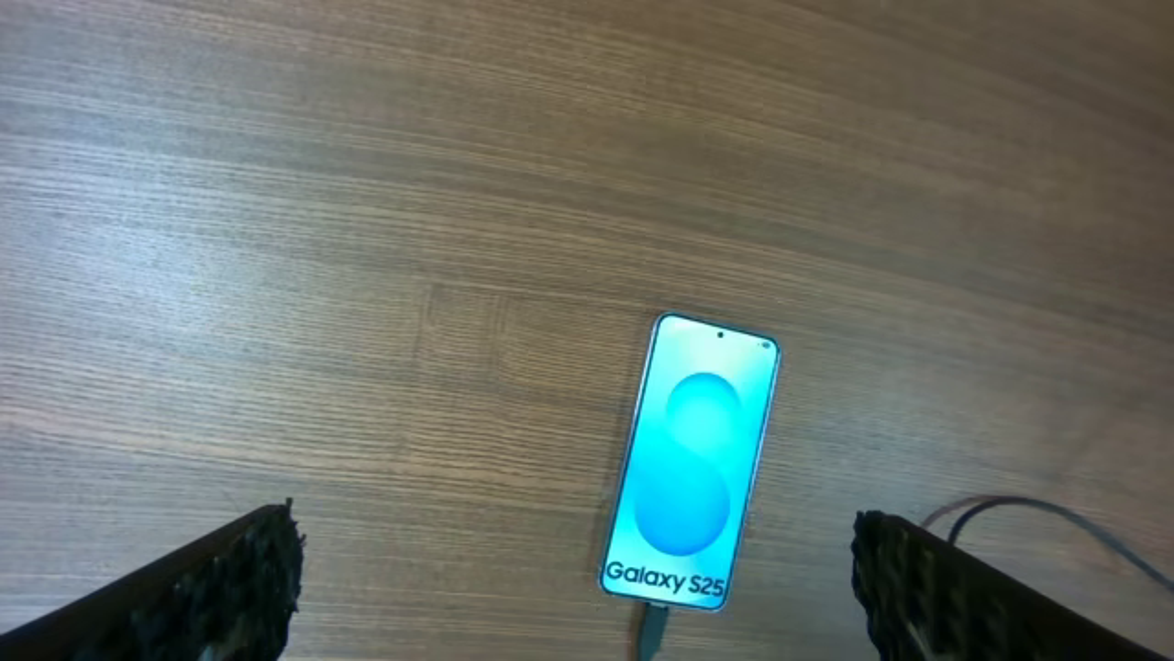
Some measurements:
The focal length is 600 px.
**Question:** Before I do anything, I need to know how wide the phone near [710, 368] is.
a) 69 mm b) 136 mm
**Answer:** a

**Question:** Give an estimate of the overall length of the phone near [710, 368].
a) 70 mm b) 33 mm c) 146 mm
**Answer:** c

